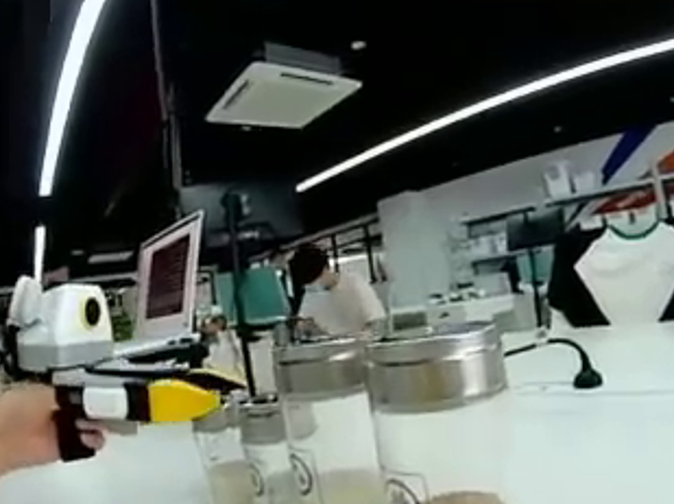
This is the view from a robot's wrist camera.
Any idea how wide the silver lid at (426,369) is? I'd estimate 1.1 in.
Who's farther from the camera here, the silver lid at (426,369) or the shorter bottle at (260,415)? Farther: the shorter bottle
Estimate the physical length of the silver lid at (426,369) from the picture. It's about 2.0 in long.
